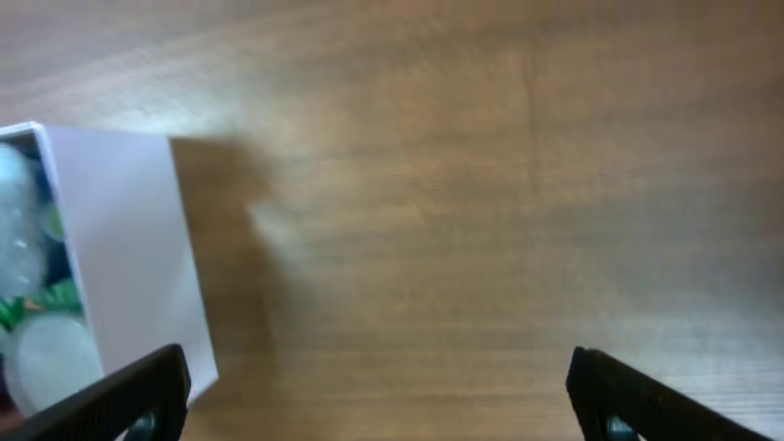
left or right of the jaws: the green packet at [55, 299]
Left

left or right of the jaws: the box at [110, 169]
Left

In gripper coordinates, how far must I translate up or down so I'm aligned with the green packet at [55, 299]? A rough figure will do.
7 cm down

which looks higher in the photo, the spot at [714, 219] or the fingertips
The spot at [714, 219]

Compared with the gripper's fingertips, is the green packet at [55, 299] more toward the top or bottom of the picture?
Top

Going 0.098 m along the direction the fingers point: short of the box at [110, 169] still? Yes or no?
Yes

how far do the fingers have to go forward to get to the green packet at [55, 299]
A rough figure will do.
Approximately 11 cm

